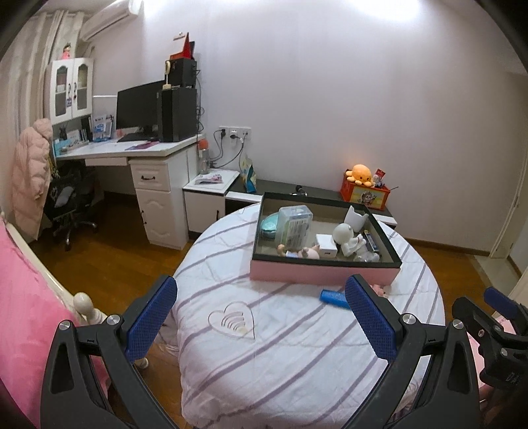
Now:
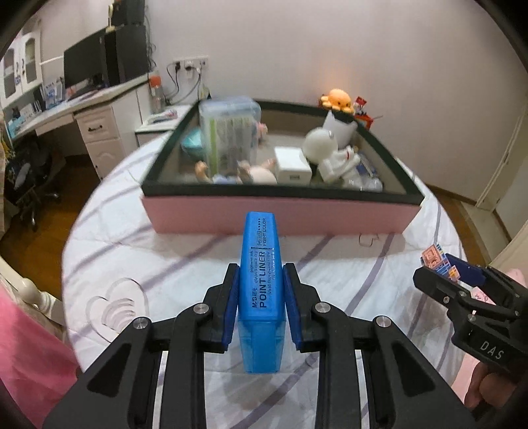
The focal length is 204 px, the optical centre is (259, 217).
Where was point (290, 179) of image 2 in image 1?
[325, 254]
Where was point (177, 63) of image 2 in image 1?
[223, 130]
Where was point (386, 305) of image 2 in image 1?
hidden
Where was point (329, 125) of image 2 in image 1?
[349, 217]
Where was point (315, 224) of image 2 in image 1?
[338, 279]
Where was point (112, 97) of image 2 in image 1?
[167, 154]
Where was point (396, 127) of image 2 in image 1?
[411, 194]
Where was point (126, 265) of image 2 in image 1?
[235, 295]
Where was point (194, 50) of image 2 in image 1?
[239, 120]
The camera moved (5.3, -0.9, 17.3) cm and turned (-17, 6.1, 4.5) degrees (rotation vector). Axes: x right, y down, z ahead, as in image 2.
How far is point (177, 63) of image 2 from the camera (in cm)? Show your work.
Same point in image 1: (223, 130)
Lens distortion: too large to triangulate
Estimated depth ≈ 96.0 cm
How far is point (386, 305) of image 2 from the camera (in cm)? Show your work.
Same point in image 1: hidden, so can't triangulate
Estimated depth ≈ 14.6 cm
